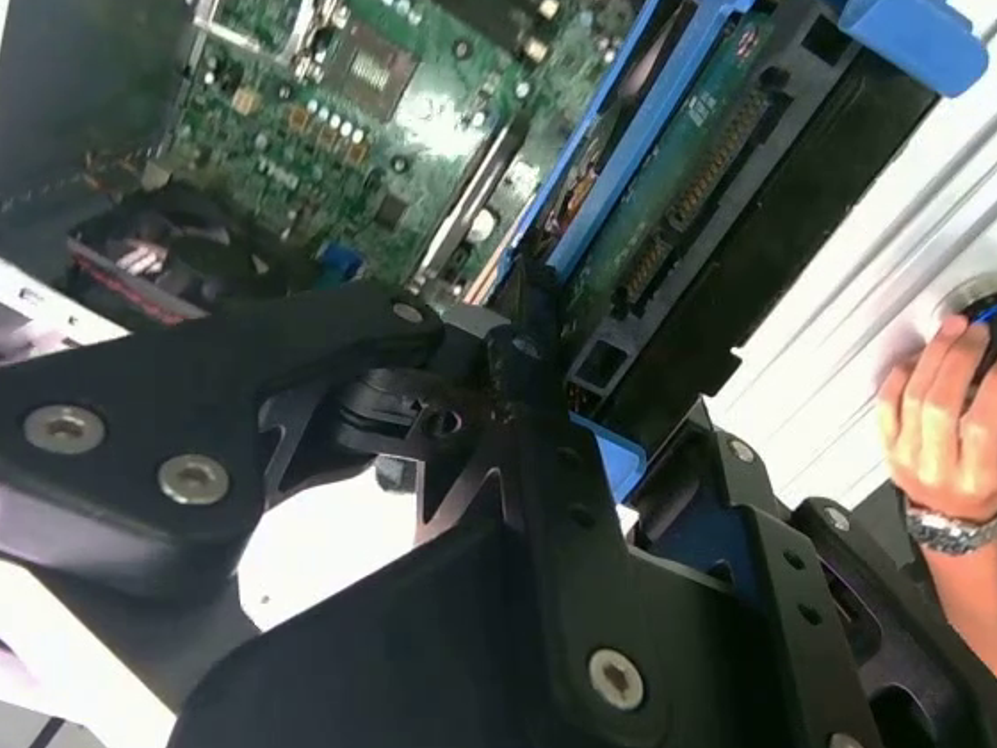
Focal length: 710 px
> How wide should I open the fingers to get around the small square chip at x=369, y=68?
1.6 inches
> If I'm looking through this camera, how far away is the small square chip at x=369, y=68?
15.3 inches
